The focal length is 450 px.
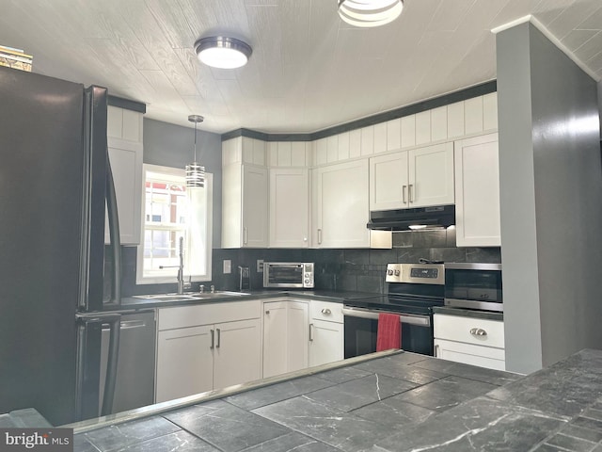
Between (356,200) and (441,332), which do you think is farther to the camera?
(356,200)

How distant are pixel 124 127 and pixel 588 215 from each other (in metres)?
3.36

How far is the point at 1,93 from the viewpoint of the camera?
1.34 m

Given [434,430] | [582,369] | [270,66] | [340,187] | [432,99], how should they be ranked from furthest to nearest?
[340,187], [432,99], [270,66], [582,369], [434,430]

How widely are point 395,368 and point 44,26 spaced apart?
240 centimetres

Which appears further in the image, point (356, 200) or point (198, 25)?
point (356, 200)

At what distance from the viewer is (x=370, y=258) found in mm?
4234

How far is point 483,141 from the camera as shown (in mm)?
3129

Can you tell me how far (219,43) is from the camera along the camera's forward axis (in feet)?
8.07

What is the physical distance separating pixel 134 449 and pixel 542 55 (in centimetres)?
268

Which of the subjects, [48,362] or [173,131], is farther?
[173,131]

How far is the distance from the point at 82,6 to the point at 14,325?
1.60 metres

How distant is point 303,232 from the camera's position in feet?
14.4

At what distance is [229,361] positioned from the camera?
3650 millimetres

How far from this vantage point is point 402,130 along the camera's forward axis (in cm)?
370

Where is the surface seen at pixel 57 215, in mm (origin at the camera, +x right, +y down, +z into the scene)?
(-760, -34, 1419)

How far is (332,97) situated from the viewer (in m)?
3.48

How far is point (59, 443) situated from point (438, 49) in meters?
2.63

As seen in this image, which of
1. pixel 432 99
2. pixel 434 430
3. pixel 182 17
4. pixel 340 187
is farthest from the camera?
pixel 340 187

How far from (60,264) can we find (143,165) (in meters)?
2.65

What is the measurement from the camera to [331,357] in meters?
3.70

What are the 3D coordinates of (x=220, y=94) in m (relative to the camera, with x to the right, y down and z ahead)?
(-0.60, -0.98, 3.38)

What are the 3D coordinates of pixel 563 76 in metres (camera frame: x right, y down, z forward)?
(1.60, -0.91, 2.76)
